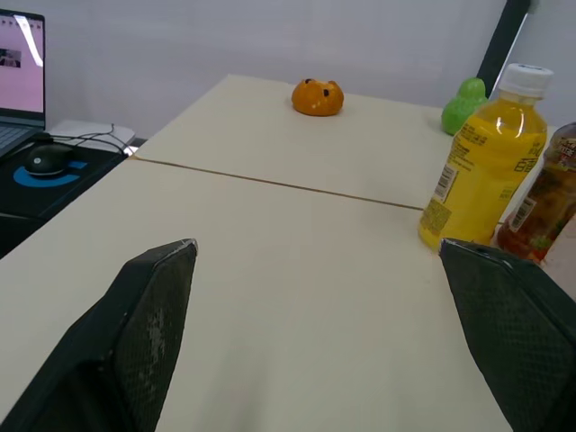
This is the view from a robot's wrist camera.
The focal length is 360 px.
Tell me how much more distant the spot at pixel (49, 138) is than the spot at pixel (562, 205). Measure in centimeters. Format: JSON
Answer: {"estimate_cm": 44.0}
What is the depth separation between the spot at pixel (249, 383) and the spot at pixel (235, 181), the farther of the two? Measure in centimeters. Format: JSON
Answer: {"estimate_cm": 17.6}
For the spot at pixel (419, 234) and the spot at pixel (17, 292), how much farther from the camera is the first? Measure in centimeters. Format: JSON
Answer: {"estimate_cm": 10.0}
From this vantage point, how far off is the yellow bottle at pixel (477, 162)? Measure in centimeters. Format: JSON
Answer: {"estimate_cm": 25.8}
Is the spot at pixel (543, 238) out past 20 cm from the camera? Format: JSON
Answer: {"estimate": true}
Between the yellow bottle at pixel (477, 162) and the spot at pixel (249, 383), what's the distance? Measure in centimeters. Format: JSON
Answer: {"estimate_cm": 21.6}
